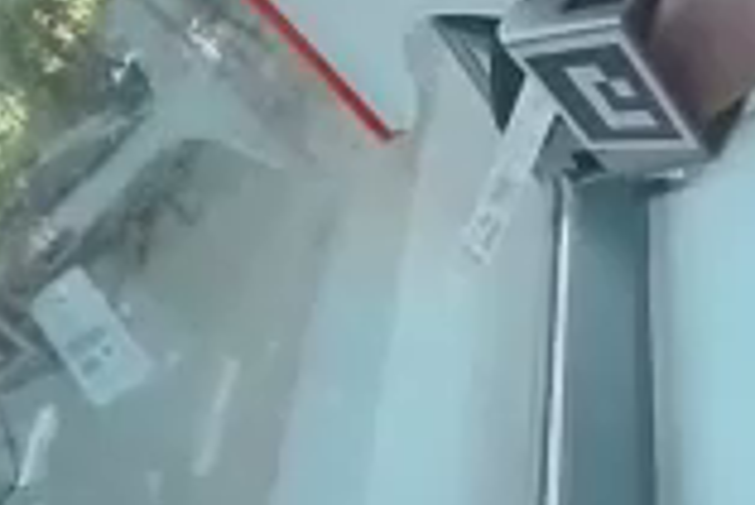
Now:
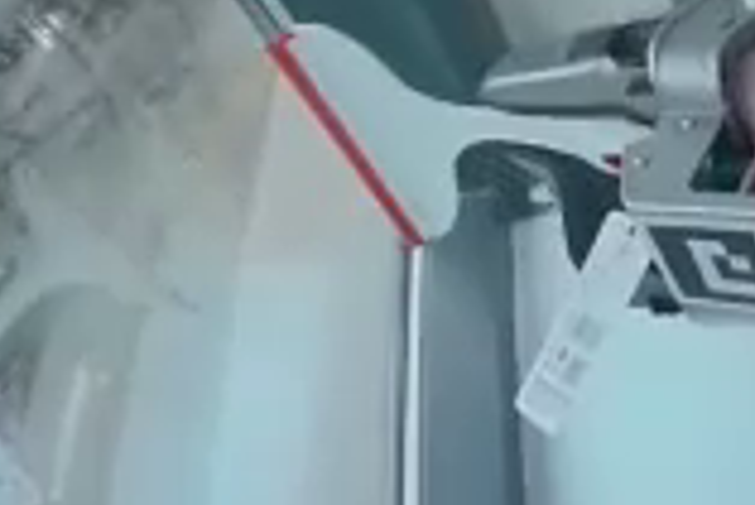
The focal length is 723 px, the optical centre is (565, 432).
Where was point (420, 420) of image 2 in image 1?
[564, 383]
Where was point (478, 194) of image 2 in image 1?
[618, 195]
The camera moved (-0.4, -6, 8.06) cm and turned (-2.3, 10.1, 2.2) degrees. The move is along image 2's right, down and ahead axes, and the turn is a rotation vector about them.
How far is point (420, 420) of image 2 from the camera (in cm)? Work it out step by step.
Match in image 1: (564, 383)
Lens distortion: small
With the camera's turn undone = (564, 383) rotated by (2.3, -10.1, -2.2) degrees = (432, 355)
Disparity in y = 355 - 420 = -65 px
Pixels from centre = 355 - 432 = -77 px
Depth = (focal length * move down - pixels from centre * move ahead) / disparity = (723 * (-6) - (-77) * 8.06) / (-65) = (-4338 - (-620.62)) / (-65) = -3717.38 / (-65) = 57.2 cm
